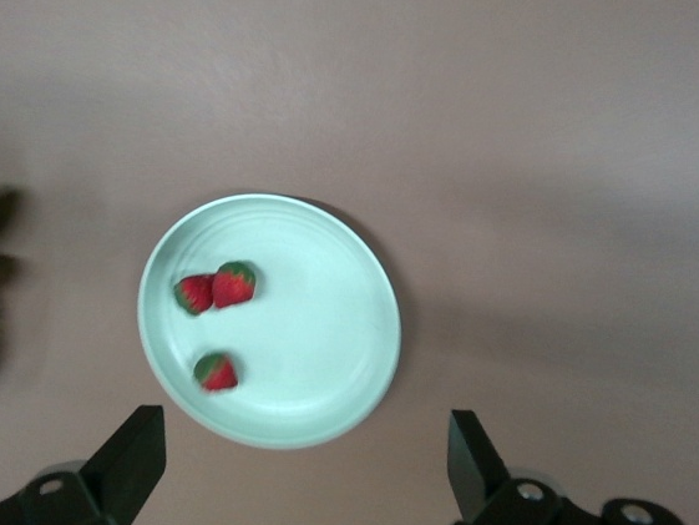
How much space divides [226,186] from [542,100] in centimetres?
22.9

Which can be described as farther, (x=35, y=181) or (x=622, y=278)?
(x=35, y=181)

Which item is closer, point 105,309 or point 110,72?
point 110,72

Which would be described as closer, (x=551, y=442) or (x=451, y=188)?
(x=451, y=188)

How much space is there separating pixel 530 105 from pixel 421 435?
26.0 centimetres

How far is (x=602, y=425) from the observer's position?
1.217ft

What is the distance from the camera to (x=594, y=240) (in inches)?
13.28

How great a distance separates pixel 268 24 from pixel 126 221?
0.184 meters

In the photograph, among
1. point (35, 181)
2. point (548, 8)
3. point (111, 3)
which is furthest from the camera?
point (35, 181)

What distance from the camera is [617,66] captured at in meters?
0.309

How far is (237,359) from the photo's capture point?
384mm

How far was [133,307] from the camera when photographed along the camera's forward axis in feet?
1.291

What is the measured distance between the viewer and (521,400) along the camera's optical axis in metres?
0.373

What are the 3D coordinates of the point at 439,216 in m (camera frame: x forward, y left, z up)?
(0.345, -0.064, 0.033)

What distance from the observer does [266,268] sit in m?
0.364

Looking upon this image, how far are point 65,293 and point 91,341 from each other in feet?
0.149

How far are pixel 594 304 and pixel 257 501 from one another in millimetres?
324

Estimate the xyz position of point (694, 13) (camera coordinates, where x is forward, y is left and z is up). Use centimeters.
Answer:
(29.7, -21.1, 15.3)

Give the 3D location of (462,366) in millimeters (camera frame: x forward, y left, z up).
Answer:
(371, -86, -79)

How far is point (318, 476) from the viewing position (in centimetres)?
41.2

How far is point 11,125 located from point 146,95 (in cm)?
11.6

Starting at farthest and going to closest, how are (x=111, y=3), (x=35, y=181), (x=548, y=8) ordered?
(x=35, y=181), (x=111, y=3), (x=548, y=8)

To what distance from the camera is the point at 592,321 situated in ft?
1.155
